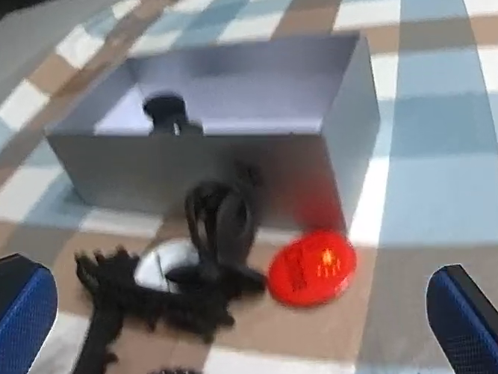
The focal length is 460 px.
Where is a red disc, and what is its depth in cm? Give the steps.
Pixel: (313, 270)
Opposite edges: (272, 293), (352, 248)
Span in the image = √((352 − 272)² + (293 − 248)²) = 92 px
Real span ≈ 4.2 cm
Depth = focal length × real span / span in the image = 460 × 4.2 / 92 = 21.0 cm
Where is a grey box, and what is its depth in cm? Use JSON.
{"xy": [288, 111], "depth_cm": 30.4}
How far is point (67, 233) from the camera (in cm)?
28.6
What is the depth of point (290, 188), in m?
0.210
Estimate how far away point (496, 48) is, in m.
0.308
